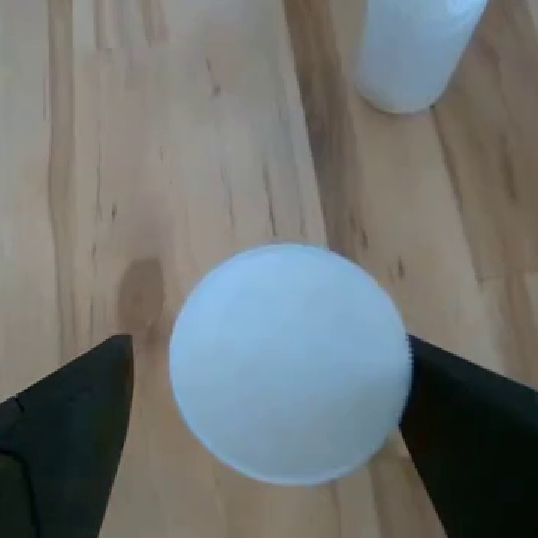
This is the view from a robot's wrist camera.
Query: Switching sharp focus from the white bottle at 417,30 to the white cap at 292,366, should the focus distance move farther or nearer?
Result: nearer
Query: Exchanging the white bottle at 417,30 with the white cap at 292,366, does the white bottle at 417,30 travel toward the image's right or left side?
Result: left
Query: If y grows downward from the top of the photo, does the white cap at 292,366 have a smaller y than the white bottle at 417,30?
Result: no
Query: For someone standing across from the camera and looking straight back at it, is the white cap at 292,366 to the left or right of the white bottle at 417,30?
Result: right
